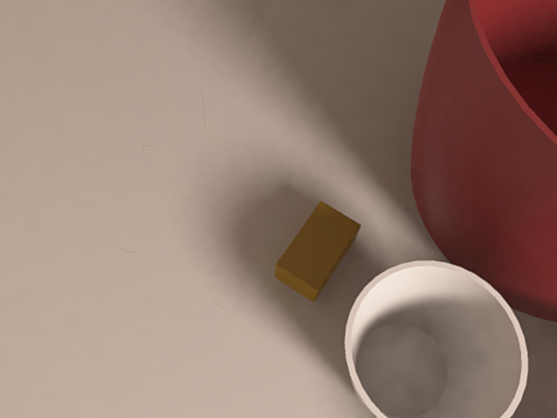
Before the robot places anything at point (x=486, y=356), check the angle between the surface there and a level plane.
80 deg
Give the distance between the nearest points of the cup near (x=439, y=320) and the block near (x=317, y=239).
0.031 m
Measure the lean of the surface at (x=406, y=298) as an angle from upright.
10 deg
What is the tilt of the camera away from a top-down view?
24 deg
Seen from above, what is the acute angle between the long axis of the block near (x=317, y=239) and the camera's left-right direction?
56 deg
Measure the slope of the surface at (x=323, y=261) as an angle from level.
0 deg
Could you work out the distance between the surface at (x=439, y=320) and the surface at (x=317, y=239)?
0.087 m
